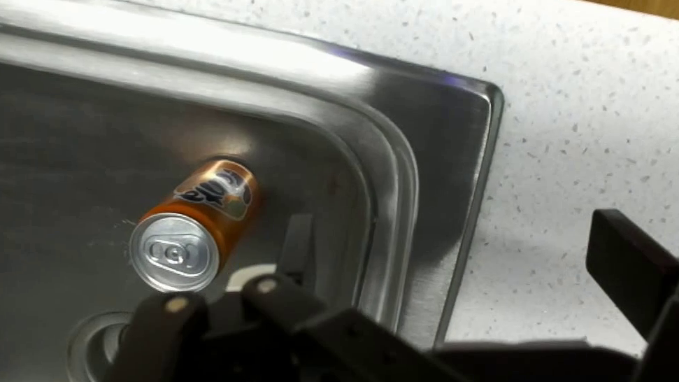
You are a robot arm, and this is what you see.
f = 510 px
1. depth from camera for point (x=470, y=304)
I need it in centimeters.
27.8 centimeters
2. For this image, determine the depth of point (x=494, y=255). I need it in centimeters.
26.8 centimeters
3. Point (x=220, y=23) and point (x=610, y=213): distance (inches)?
6.9 inches
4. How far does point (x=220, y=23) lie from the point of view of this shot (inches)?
9.0 inches
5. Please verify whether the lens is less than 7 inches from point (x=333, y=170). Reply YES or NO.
NO
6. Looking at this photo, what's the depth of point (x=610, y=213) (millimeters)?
148 millimeters
